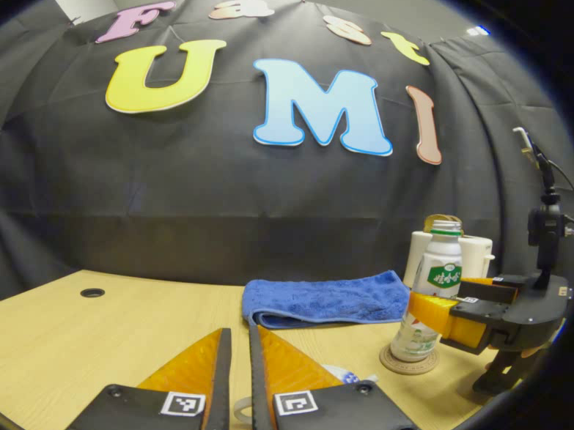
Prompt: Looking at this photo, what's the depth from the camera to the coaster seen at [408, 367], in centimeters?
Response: 21.4

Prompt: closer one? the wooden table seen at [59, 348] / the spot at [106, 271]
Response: wooden table seen at [59, 348]

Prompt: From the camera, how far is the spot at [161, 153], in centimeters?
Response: 52.5

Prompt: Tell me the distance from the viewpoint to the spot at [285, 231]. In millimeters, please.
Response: 597

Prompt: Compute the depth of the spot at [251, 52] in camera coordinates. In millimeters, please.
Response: 573

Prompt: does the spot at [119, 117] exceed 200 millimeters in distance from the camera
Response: Yep

